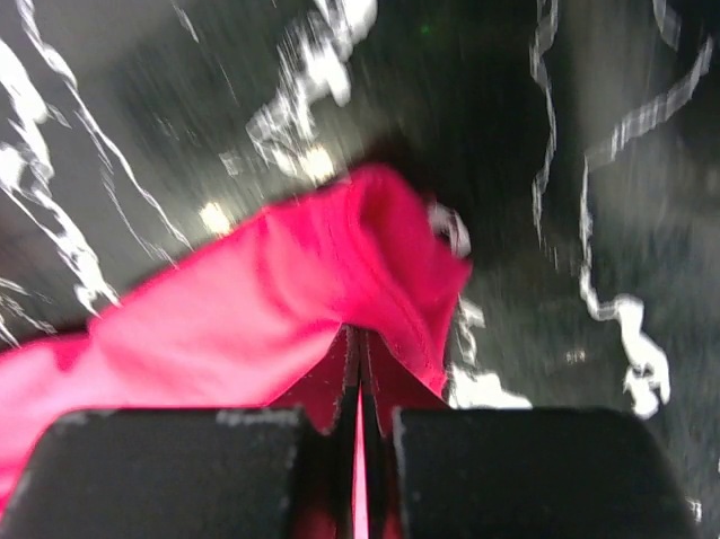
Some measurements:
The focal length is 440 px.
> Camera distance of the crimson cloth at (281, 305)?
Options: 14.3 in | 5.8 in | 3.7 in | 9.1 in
5.8 in
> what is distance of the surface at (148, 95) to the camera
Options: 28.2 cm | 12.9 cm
12.9 cm
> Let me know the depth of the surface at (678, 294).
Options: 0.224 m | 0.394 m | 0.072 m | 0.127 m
0.127 m
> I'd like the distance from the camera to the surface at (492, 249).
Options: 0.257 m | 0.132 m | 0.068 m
0.132 m
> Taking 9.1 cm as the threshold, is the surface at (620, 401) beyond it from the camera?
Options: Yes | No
Yes
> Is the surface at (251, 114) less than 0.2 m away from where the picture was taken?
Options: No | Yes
Yes
